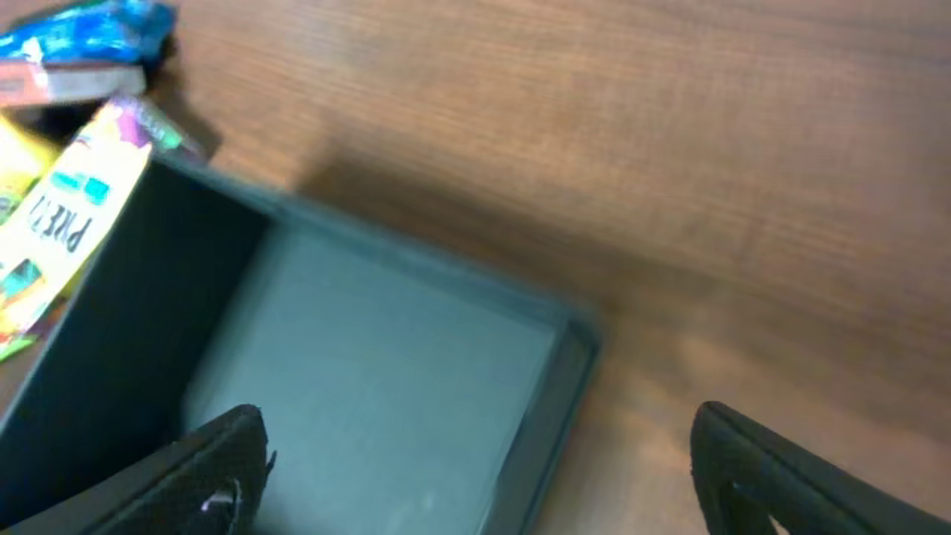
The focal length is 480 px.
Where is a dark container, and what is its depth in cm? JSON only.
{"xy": [259, 302], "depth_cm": 26.1}
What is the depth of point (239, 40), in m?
0.33
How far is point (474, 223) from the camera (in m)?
0.24
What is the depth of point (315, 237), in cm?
26.2
